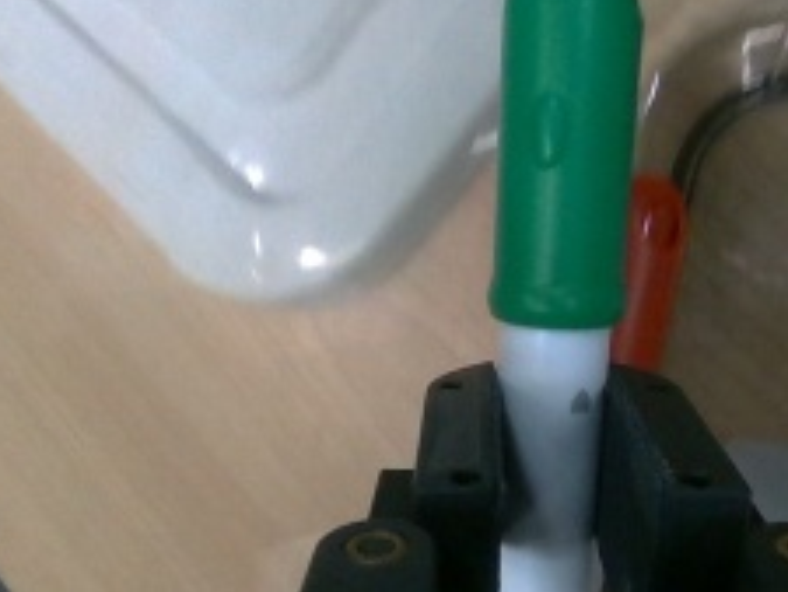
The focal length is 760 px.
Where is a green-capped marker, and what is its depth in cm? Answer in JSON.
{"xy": [572, 22], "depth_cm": 8.5}
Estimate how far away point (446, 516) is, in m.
0.077
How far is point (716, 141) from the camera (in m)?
0.137
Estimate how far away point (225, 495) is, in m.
0.181
